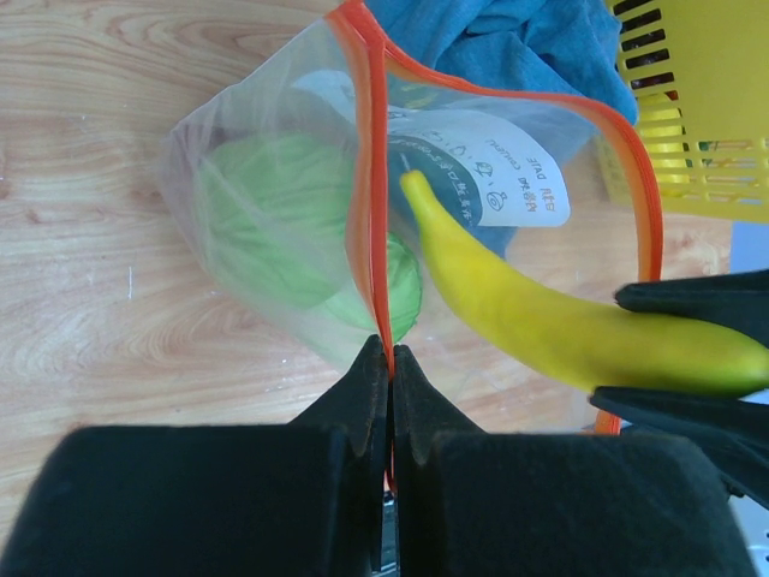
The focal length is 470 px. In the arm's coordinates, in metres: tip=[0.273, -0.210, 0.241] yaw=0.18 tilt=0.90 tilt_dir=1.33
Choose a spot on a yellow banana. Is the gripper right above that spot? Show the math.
Yellow banana: at (589, 345)
Spot straight below the gripper: (254, 292)
Error right in the image ≈ 0.075 m
Error up in the image ≈ -0.001 m
Image right, in the arm's axes = (cos(yaw), sin(yaw)) = (cos(0.18), sin(0.18)) = (0.984, 0.179)
Image up, in the arm's axes = (-sin(yaw), cos(yaw)) = (-0.179, 0.984)
Move = error right * image right + error up * image up = 0.075 * (0.984, 0.179) + (-0.001) * (-0.179, 0.984) = (0.074, 0.012) m
Goal = tip + move = (0.273, -0.210) + (0.074, 0.012) = (0.347, -0.198) m
Length of the move = sqrt(0.074^2 + 0.012^2) = 0.075 m
Lined up (within 0.02 m)? 0.075 >= 0.02, so no
